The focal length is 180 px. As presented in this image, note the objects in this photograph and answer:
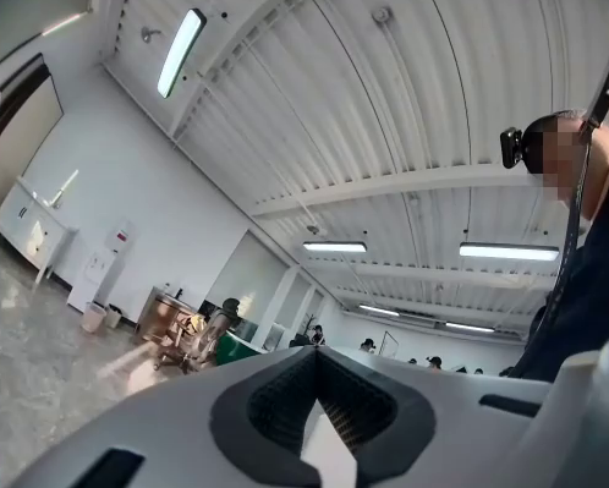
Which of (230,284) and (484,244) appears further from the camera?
(230,284)

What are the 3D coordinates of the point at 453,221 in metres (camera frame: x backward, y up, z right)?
(-1.976, 0.313, 1.898)

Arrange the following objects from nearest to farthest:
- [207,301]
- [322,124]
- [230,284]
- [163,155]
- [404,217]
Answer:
[322,124]
[404,217]
[163,155]
[207,301]
[230,284]

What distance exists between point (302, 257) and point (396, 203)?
2.977m

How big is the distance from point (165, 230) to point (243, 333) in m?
2.724

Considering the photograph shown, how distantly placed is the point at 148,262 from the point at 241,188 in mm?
2078

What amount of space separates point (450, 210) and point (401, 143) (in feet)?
3.423

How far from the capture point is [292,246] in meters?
4.593

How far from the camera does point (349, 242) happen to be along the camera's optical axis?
9.474 ft

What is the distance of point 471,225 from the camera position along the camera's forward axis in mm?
1854

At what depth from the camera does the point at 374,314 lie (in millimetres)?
4540

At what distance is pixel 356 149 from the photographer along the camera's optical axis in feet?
6.155

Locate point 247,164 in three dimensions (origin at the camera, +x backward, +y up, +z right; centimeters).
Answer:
(-278.9, 126.3, -90.2)

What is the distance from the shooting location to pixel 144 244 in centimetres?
245.0

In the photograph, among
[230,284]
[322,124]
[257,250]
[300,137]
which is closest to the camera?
[322,124]

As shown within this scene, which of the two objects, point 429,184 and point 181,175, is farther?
point 181,175

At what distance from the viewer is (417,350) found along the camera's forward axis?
3.708m

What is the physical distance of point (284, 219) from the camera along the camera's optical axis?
376.4 centimetres

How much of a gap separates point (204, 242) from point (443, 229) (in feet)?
12.694

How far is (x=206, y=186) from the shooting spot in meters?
3.216

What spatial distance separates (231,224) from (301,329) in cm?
315.0

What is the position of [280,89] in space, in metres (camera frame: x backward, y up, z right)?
(-1.608, 1.577, -0.259)

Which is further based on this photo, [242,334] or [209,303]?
[242,334]
